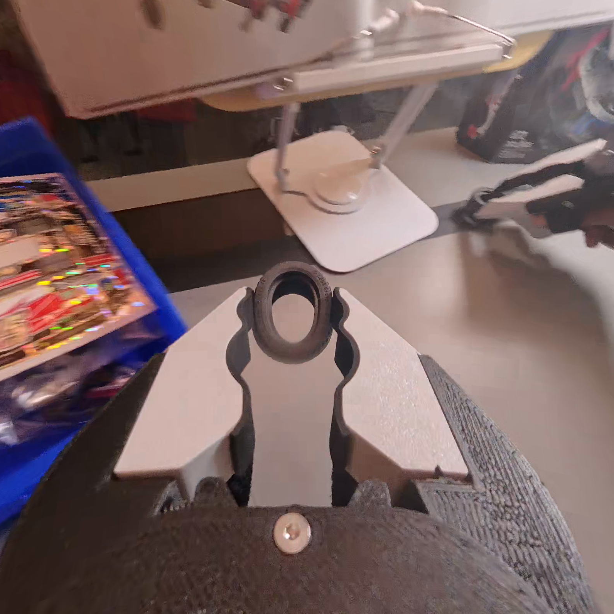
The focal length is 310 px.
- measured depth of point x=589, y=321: 33.9 cm.
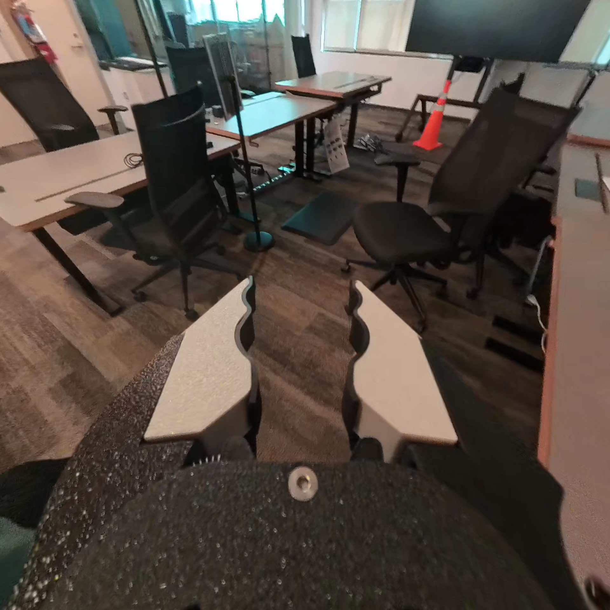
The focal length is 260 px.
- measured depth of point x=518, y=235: 142.1 cm.
